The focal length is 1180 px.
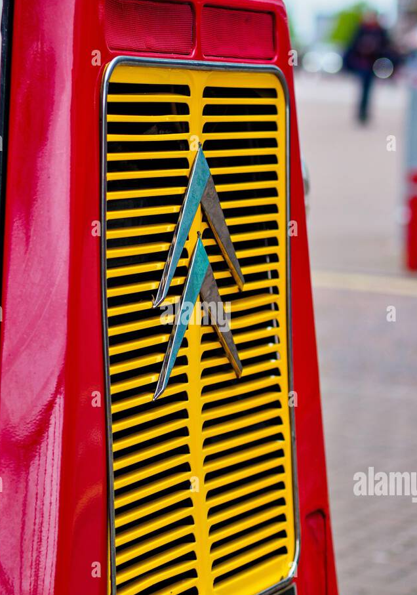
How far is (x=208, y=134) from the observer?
239 cm

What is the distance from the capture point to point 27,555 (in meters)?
2.06

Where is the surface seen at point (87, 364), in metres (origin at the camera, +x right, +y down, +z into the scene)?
(-0.22, 0.12, 2.13)

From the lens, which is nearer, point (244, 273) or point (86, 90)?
point (86, 90)

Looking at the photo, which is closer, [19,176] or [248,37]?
[19,176]

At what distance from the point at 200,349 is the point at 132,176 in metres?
0.41

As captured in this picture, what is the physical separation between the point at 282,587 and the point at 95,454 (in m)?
0.74

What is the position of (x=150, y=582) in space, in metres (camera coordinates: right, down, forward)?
(-0.11, 0.56, 2.32)

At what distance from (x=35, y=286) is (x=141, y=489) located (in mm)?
485

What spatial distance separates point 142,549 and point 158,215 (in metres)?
0.65

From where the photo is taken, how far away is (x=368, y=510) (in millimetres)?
5473

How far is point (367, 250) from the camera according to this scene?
1188 centimetres

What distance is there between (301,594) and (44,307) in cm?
109

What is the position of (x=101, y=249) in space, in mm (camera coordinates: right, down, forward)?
(-193, -87, 2148)

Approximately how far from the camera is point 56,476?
6.81ft

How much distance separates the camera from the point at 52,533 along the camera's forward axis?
6.80 feet

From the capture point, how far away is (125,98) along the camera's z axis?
7.20 ft

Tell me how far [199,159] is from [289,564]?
986mm

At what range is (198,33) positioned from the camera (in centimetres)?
235

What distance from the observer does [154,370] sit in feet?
7.55

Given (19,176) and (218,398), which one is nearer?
(19,176)
